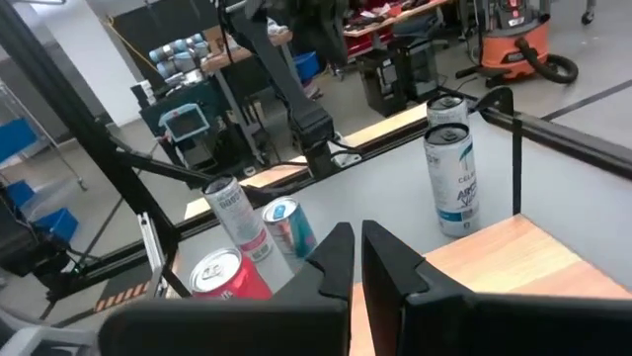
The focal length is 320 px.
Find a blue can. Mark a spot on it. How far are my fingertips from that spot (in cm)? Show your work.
Where the fingertips would meet: pixel (348, 234), depth ≈ 10.9 cm
Blue can: pixel (288, 226), depth ≈ 41.0 cm
Forward = object depth − fingertip depth = 41.0 − 10.9 = 30.1 cm
Right of the fingertips ≈ -4.7 cm
Down from the fingertips ≈ 4.1 cm
Straight-line distance = √(forward² + right² + down²) = √(30.1² + (-4.7)² + 4.1²) = 30.7 cm
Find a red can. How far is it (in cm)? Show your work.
Position in the image: (227, 278)
Edges: (192, 273), (258, 273)
Size in pixels = 258 − 192 = 66 px
Physical size ≈ 6.5 cm
Distance = focal length × physical size / size in pixels = 320 × 6.5 / 66 = 31.5 cm
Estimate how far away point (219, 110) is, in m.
2.710
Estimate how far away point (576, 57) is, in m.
2.692
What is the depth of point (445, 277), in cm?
6.6
